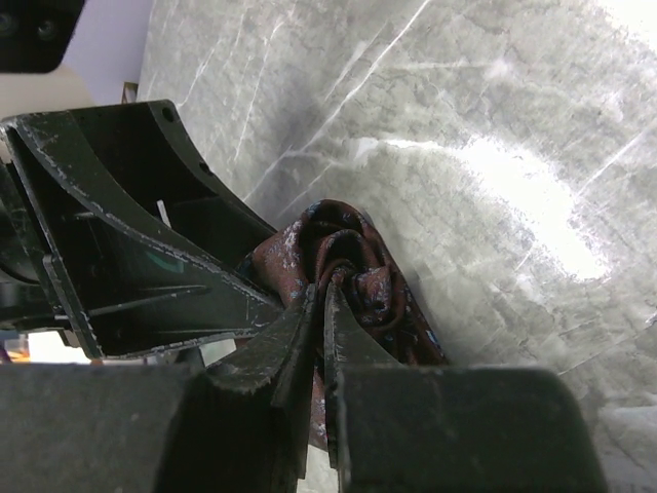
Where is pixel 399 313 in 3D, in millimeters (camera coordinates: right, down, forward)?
(23, 25, 146)

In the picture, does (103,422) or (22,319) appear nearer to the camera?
(103,422)

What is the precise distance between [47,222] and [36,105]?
61mm

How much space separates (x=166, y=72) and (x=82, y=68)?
7.93 inches

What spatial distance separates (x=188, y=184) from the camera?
193 mm

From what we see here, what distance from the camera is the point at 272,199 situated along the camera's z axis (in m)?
0.246

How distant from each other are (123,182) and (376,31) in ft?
0.415

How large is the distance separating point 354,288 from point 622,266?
8.1 cm

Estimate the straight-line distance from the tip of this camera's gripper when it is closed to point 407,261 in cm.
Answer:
3.8

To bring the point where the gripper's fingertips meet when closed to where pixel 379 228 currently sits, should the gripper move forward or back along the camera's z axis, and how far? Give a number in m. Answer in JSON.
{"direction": "forward", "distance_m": 0.024}

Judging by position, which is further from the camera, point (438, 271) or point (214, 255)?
point (214, 255)

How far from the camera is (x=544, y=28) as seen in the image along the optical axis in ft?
0.380

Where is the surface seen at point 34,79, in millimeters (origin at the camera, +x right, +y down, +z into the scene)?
(-130, -71, 171)

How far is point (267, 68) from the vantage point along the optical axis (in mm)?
245

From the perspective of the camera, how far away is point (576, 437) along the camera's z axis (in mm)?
29

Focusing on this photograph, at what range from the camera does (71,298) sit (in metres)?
0.155

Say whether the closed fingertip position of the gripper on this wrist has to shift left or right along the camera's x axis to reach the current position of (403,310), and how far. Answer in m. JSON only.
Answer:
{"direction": "right", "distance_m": 0.030}

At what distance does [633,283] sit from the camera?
3.98 inches

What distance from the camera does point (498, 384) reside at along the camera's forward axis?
0.105ft

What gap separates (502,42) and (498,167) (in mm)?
39

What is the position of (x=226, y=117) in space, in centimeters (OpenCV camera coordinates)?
(-8.1, -9.3, 29.5)

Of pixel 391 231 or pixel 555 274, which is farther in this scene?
pixel 391 231

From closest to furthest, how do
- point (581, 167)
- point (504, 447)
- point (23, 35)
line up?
point (504, 447) < point (581, 167) < point (23, 35)

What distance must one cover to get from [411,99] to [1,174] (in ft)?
0.521

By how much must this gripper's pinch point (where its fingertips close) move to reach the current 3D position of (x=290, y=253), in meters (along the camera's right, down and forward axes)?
(-0.012, -0.015, 0.005)

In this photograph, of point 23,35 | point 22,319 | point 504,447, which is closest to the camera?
point 504,447

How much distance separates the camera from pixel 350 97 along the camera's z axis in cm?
18.5
